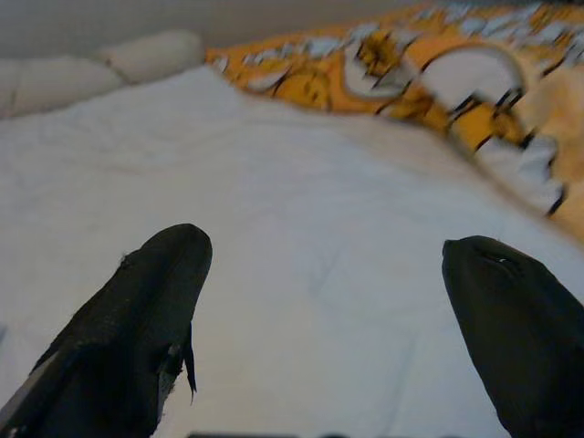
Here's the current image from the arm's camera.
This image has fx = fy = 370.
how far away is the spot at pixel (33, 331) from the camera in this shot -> 36.1 centimetres
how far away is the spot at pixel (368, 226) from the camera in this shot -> 41.1 centimetres
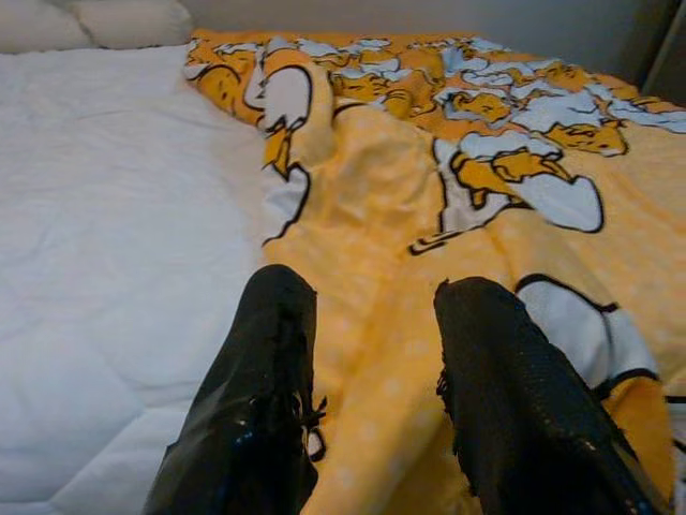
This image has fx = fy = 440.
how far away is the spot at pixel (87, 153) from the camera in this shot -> 59.4 centimetres
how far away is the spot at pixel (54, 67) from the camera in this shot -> 95.4 centimetres
